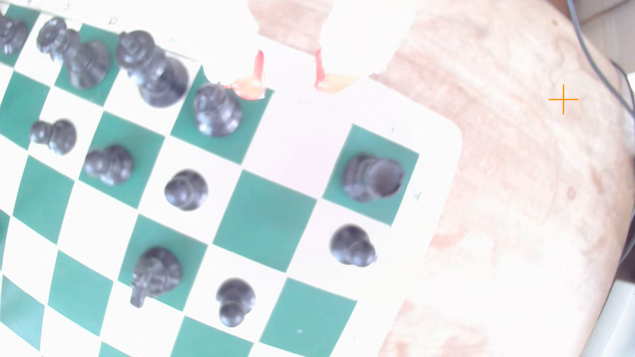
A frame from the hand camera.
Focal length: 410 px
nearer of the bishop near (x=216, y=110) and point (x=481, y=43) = the bishop near (x=216, y=110)
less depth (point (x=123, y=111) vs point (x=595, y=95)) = point (x=123, y=111)
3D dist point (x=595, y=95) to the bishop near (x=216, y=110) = 242mm
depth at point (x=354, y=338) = 176mm
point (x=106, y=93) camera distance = 174mm
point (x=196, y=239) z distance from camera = 174mm
